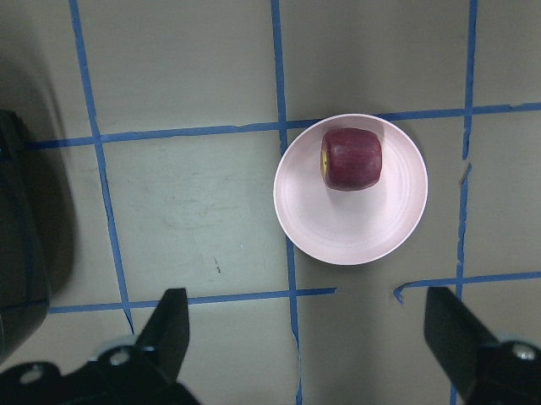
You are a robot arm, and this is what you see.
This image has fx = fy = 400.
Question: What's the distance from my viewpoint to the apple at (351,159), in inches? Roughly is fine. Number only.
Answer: 17

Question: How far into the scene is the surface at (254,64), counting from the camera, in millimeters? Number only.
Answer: 489

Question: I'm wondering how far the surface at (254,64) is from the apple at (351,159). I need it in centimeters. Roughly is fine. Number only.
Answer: 17

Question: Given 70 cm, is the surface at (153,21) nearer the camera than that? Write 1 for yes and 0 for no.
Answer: 1

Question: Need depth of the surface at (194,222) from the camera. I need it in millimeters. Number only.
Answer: 538

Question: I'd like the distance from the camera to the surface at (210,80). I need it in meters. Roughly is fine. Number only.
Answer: 0.49

